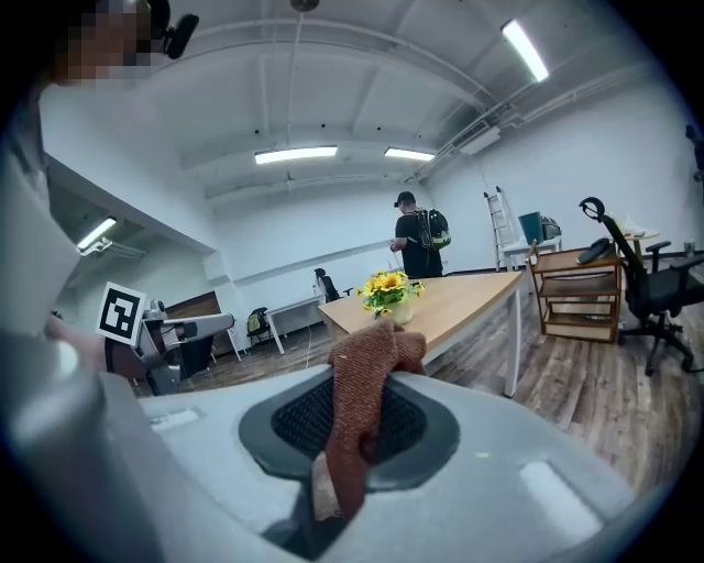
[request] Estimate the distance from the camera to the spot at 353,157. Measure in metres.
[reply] About 3.10 meters
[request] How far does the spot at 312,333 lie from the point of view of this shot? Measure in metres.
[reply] About 3.10 meters
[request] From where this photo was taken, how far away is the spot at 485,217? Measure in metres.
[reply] About 3.23 meters
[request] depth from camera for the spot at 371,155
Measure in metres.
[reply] About 3.16 meters
